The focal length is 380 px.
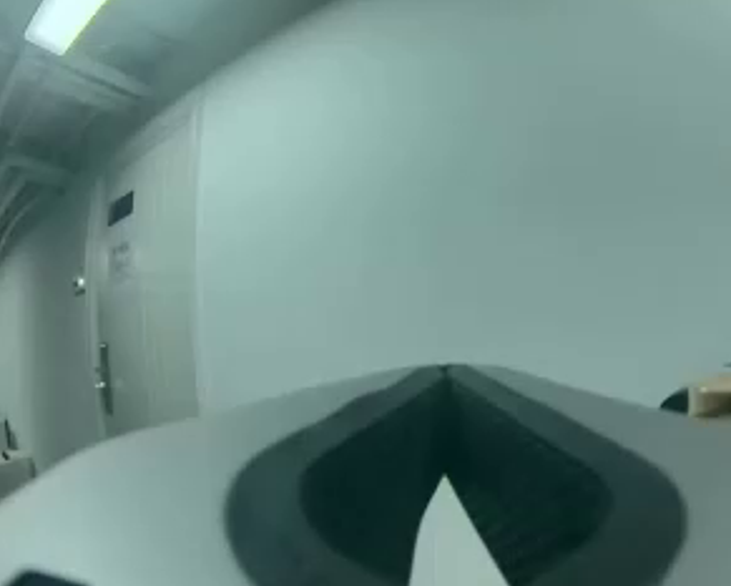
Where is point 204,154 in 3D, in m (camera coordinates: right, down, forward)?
(-0.536, -0.420, 1.159)

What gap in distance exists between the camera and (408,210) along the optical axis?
0.78 m

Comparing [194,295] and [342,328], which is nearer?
[342,328]

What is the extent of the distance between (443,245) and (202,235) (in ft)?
2.55

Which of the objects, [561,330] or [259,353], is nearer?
[561,330]

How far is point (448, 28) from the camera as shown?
703 mm

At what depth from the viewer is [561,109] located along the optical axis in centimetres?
59.1

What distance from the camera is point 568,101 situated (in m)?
0.58

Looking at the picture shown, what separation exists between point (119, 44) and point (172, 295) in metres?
1.08

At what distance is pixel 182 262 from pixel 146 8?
98.2 cm

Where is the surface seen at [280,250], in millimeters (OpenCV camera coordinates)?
(-217, -103, 971)

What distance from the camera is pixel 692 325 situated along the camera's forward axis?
505 mm

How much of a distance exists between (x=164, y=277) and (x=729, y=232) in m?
1.51

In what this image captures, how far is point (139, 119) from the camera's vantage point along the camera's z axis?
1.44 meters

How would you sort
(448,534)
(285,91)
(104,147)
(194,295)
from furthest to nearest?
1. (104,147)
2. (194,295)
3. (285,91)
4. (448,534)

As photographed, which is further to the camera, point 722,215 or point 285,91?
point 285,91

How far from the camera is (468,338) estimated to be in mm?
717

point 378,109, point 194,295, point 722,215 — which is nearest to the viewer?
point 722,215

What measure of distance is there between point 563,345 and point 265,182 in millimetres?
827

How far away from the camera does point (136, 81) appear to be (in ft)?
4.33

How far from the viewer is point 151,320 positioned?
4.297 ft

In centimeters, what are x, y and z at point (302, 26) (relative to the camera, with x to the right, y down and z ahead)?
(-21.8, -76.6, 94.3)

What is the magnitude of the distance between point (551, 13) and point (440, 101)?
1.030 feet
